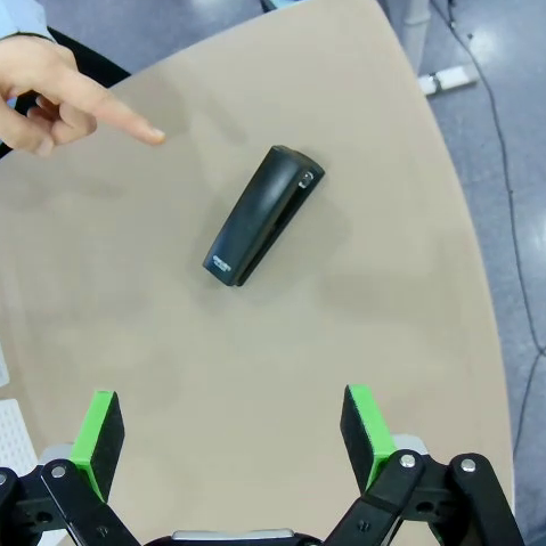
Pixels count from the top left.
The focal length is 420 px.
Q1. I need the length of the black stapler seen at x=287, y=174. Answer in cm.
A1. 11.2

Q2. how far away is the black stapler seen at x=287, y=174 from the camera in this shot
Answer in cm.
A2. 27.4

